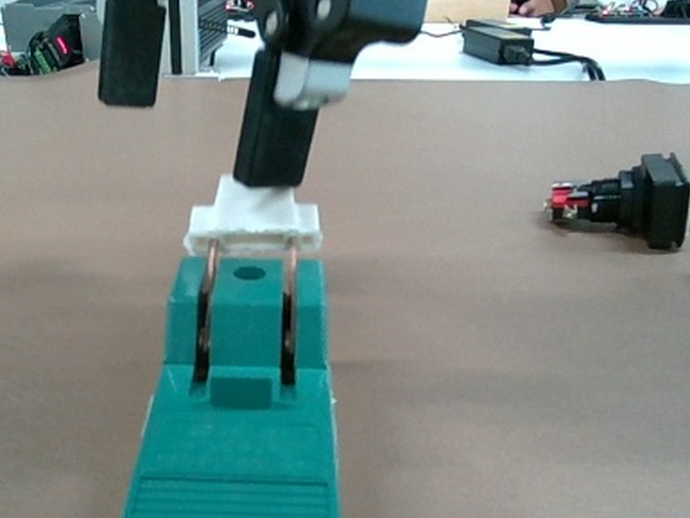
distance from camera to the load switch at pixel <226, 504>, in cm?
Looks like 12.9 centimeters.
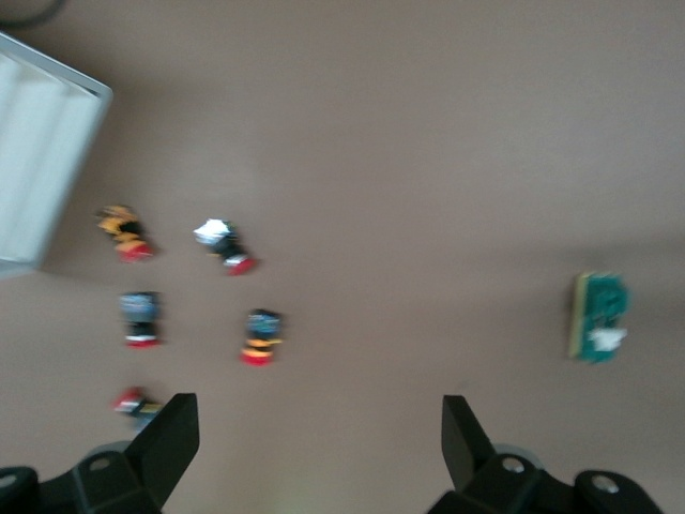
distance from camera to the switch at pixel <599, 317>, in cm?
Looks like 56.1 centimeters.
